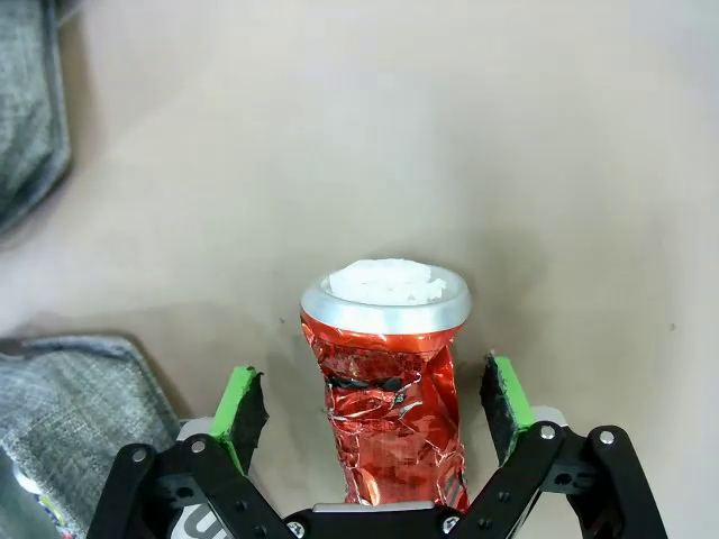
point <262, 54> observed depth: 12.9cm
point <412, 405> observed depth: 11.9cm
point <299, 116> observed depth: 13.4cm
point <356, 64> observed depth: 12.6cm
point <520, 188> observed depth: 13.0cm
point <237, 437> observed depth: 10.9cm
